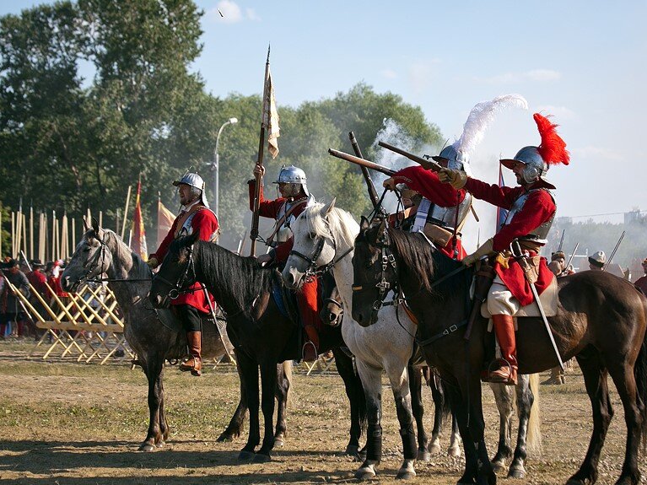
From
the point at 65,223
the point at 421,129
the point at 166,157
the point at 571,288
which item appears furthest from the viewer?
the point at 421,129

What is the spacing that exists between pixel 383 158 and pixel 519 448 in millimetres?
8188

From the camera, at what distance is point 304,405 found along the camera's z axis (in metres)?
13.9

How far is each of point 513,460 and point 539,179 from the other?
2.90m

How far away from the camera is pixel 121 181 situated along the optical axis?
53.2 m

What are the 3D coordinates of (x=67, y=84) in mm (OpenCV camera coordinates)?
(-15750, -9720, 54421)

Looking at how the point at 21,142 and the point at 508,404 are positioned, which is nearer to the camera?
the point at 508,404

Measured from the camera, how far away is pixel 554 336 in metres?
7.97

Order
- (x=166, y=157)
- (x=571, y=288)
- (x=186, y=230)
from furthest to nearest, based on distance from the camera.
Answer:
(x=166, y=157)
(x=186, y=230)
(x=571, y=288)

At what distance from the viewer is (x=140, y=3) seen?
5351 centimetres

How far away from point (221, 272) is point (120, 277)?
2.22 meters

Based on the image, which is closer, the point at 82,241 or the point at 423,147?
the point at 82,241

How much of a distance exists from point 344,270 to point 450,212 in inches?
53.7

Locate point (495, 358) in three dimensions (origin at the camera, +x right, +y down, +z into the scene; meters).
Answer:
(1.51, 1.02, 7.76)

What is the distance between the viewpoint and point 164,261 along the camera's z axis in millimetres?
9572

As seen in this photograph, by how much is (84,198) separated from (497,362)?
4927cm

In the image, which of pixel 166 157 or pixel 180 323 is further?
pixel 166 157

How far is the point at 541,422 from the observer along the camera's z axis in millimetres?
12052

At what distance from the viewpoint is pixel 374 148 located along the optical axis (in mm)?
38935

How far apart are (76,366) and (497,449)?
11965mm

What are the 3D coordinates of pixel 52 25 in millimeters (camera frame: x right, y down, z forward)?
(-16945, -13566, 55266)

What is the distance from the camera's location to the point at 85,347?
77.1 feet

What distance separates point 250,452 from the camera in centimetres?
953
